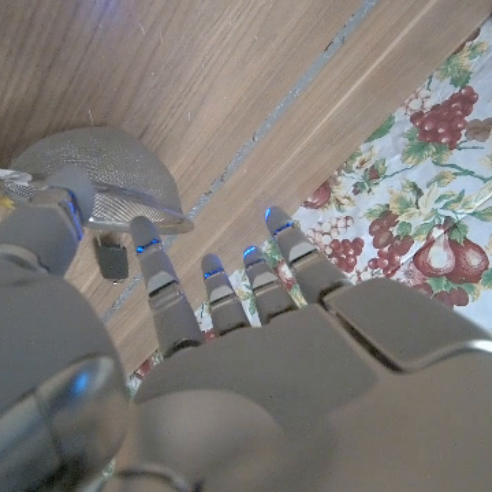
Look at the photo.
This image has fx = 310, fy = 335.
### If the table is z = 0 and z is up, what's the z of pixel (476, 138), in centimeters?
11.8 cm

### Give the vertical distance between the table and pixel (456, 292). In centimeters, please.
26.0 cm

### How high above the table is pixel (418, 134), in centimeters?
5.6 cm

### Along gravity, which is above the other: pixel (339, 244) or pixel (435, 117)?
Pixel (339, 244)

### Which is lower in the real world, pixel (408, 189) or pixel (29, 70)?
Pixel (29, 70)

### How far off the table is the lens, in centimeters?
20.9 cm

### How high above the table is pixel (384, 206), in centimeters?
10.3 cm

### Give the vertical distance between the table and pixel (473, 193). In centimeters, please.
17.2 cm

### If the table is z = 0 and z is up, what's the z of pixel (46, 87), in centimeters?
0.0 cm

